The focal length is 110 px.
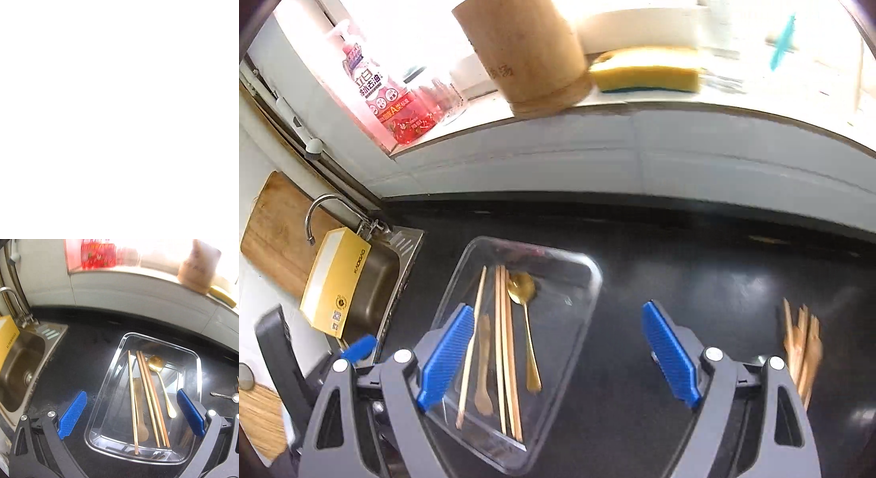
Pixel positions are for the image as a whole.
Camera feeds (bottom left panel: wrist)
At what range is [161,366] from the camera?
0.868 feet

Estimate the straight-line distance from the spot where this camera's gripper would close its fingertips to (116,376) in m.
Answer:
0.123

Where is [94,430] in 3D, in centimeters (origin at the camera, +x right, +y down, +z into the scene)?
(-5.3, 14.1, 18.6)

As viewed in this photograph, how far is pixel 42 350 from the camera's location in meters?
0.307

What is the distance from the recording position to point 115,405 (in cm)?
23.0

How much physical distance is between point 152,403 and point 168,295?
0.273m

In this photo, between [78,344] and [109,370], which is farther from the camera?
[78,344]

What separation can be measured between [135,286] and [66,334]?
25.8 cm

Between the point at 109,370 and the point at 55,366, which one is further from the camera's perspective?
the point at 55,366

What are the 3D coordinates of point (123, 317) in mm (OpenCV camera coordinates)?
(10, -129, 341)

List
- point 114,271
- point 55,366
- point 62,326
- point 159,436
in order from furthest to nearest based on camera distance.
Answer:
point 62,326 > point 55,366 > point 114,271 > point 159,436

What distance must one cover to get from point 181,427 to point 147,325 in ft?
0.992

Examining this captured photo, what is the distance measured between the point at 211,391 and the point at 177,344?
18.5cm

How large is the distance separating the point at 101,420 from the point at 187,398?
0.611 ft

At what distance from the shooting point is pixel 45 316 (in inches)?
15.78

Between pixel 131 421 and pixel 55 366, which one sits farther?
pixel 55 366

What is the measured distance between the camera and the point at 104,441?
18.5 centimetres

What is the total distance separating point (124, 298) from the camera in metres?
0.295

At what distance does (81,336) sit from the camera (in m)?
0.334

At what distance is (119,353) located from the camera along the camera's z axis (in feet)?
0.813

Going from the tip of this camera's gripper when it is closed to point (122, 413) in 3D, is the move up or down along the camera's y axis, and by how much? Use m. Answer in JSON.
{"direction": "down", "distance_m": 0.082}

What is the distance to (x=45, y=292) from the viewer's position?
1.085 ft

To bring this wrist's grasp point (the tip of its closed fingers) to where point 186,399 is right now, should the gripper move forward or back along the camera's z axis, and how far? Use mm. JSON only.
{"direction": "back", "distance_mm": 48}

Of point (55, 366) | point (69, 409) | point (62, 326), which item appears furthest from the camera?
point (62, 326)

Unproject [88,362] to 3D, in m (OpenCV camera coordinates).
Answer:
(-0.081, 0.010, 0.289)

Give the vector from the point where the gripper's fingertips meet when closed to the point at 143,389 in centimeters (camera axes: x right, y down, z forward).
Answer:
(4.0, 3.5, 11.6)

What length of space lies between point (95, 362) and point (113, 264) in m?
0.282
